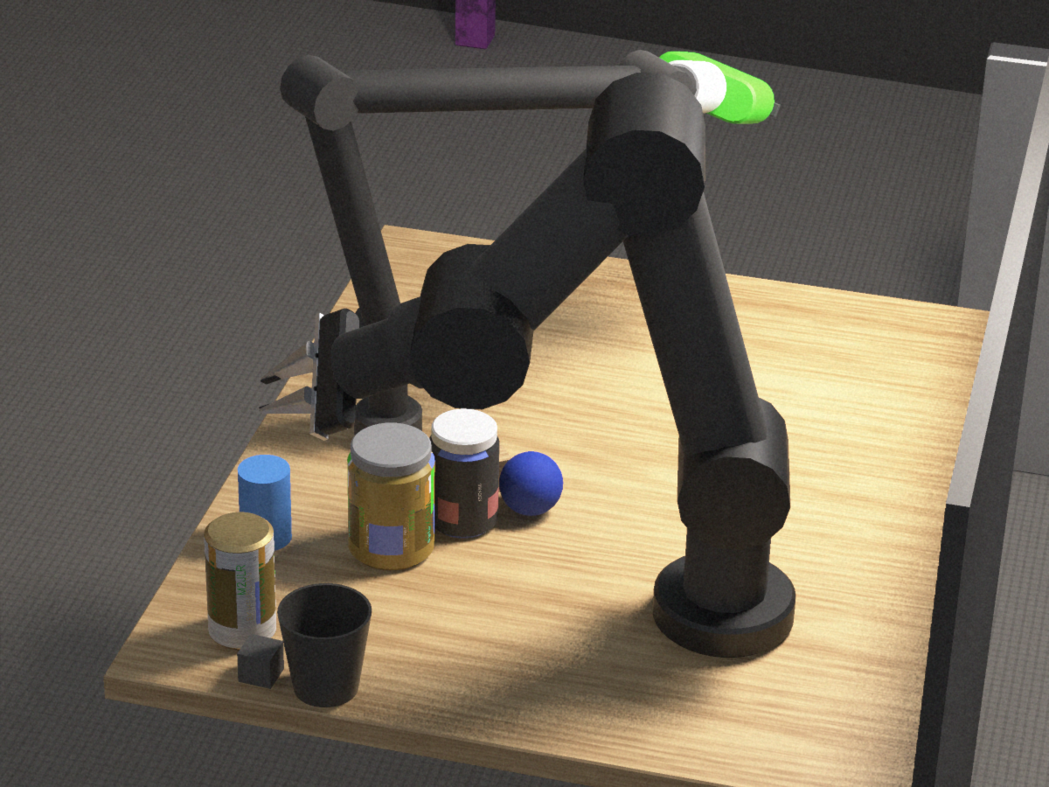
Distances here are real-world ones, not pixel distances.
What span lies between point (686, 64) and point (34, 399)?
1.931 meters

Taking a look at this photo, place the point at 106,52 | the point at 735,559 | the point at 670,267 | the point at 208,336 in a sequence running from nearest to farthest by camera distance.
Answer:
the point at 670,267 → the point at 735,559 → the point at 208,336 → the point at 106,52

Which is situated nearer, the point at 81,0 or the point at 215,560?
the point at 215,560

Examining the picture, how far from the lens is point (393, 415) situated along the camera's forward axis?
3.060 metres

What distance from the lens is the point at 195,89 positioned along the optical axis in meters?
5.589

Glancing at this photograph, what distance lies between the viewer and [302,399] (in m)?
2.661

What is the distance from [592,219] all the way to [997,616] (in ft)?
6.001

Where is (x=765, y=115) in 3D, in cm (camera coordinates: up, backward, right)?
(29.9, -308.4, 26.0)

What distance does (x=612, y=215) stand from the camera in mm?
2532

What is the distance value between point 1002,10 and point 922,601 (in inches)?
113.95

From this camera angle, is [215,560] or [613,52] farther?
[613,52]

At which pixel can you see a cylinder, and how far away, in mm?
[267,493], 2870 mm

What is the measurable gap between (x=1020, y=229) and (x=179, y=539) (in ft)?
6.066

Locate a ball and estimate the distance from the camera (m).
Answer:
(531,483), 2.930 m

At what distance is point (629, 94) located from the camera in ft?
8.378

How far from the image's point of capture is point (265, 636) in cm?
276.7

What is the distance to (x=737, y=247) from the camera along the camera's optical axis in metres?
5.101

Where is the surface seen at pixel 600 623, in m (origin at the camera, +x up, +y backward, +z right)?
(-0.227, -2.816, 0.074)

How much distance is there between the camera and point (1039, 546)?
432.9 cm
